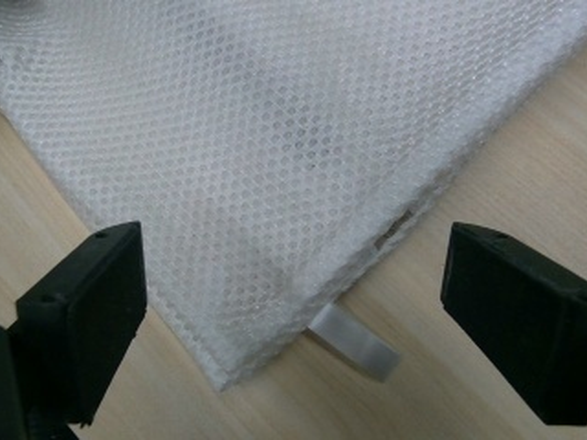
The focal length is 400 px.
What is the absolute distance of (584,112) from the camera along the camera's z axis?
13.9cm

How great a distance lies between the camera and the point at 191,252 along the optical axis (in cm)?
14.0

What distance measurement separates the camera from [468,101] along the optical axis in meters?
0.140

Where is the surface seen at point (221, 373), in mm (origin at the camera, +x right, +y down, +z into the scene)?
(-25, 52, 134)

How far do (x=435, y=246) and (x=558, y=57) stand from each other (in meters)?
0.075

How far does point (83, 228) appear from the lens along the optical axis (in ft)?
0.476

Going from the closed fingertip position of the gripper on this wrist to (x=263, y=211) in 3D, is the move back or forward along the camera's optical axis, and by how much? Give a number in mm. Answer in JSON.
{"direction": "forward", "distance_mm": 28}

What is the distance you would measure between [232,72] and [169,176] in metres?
0.045

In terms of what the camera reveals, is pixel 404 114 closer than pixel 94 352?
No

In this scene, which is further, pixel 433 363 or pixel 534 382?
pixel 433 363

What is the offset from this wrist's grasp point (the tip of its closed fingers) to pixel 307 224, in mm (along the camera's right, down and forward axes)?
(5, -5, 27)

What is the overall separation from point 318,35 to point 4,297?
6.09 inches

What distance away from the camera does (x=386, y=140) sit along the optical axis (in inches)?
5.56

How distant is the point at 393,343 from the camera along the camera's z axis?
13.4 centimetres

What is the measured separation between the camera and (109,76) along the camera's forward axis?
0.151 m

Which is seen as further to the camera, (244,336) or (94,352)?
(244,336)

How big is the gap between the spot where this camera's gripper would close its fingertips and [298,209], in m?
0.029

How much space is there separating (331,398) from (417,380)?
1.12 inches

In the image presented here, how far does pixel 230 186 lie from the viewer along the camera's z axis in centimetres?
14.2

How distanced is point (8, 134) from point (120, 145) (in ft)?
0.164

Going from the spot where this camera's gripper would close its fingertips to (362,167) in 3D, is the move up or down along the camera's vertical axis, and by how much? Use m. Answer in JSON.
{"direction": "up", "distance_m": 0.025}

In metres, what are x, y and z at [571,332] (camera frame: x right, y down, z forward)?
(0.043, 0.018, 0.066)

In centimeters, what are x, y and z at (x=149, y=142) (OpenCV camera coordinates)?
(-5.4, -2.9, 14.6)

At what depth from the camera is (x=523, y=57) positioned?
0.139 m

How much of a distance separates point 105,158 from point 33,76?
49mm
